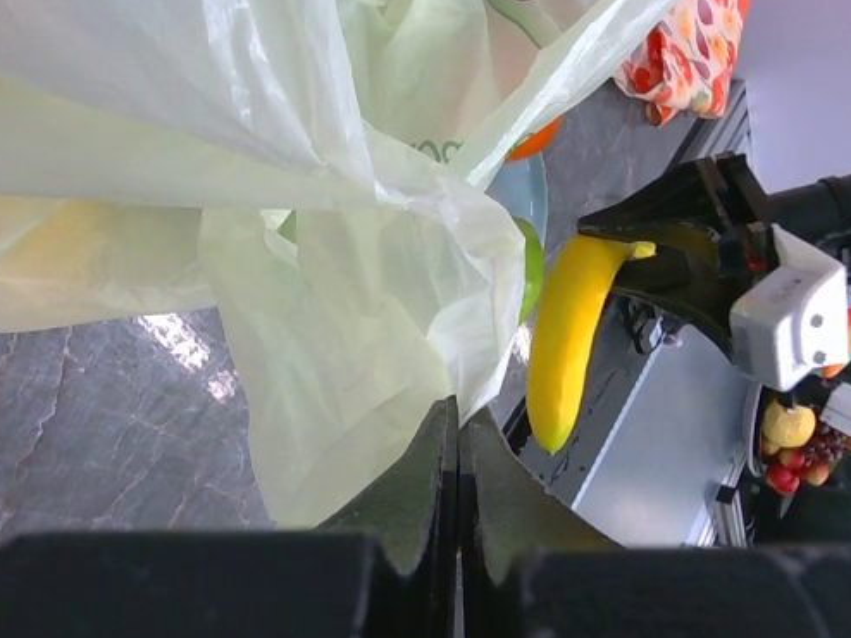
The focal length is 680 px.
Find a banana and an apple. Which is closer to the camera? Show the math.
Banana: at (581, 281), depth ~ 40.3 cm
Apple: at (784, 481), depth ~ 106.0 cm
Compare the depths: 40.3 < 106.0
Answer: banana
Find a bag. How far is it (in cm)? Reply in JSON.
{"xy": [378, 93], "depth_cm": 27.0}
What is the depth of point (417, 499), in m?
0.091
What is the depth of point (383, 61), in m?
0.265
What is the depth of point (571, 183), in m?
0.550
